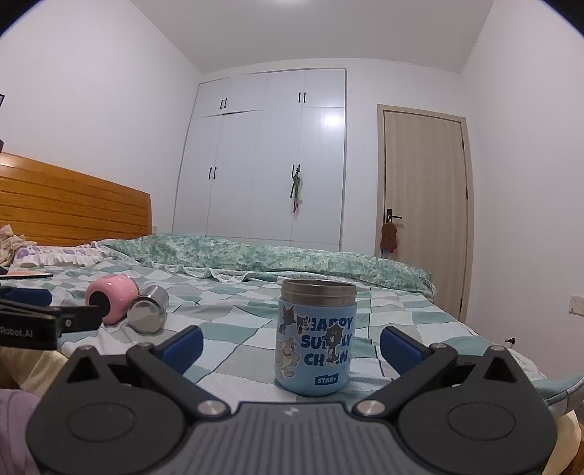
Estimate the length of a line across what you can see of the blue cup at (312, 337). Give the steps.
Actual span ≈ 7.6 cm
Edge pixels: (276, 335), (352, 341)
Span in pixels = √((352 - 276)² + (341 - 335)²) = 76 px
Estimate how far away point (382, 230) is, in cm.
221.7
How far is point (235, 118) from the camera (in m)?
2.490
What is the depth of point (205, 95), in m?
2.558
